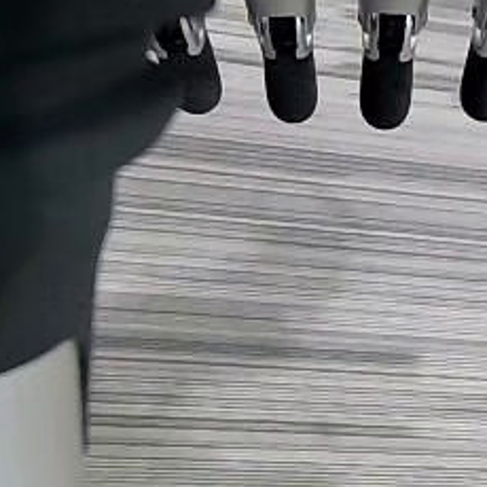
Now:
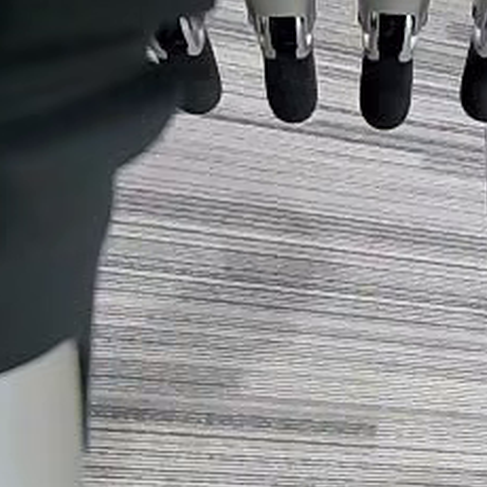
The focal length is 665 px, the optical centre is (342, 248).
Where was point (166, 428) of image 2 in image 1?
[218, 359]
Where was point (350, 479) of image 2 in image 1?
[398, 406]
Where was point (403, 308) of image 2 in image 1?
[438, 243]
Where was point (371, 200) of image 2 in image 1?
[402, 140]
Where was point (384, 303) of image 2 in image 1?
[419, 240]
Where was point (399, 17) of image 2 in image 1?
on the gripper
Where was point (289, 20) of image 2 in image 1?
on the gripper
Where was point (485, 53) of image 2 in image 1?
on the gripper
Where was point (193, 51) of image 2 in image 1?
on the gripper
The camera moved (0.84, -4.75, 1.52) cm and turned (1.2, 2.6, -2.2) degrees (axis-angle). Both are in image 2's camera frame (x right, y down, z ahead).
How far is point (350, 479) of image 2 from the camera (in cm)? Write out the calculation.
In image 1: (398, 406)
Lens distortion: small
With the camera's turn undone = (398, 406) rotated by (-1.2, -2.6, 2.2) degrees = (362, 422)
Parallax in y = 422 - 479 = -57 px
Pixels from centre = 422 - 248 = 174 px
Depth = (focal length * move down - pixels from centre * move ahead) / parallax = (665 * (-4.75) - 174 * 1.52) / (-57) = (-3158.75 - 264.48) / (-57) = -3423.23 / (-57) = 60.1 cm
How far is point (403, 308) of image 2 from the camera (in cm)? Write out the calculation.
In image 1: (438, 243)
Lens distortion: small
With the camera's turn undone = (438, 243) rotated by (-1.2, -2.6, 2.2) degrees = (407, 260)
Parallax in y = 260 - 308 = -48 px
Pixels from centre = 260 - 248 = 12 px
Depth = (focal length * move down - pixels from centre * move ahead) / parallax = (665 * (-4.75) - 12 * 1.52) / (-48) = (-3158.75 - 18.24) / (-48) = -3176.99 / (-48) = 66.2 cm
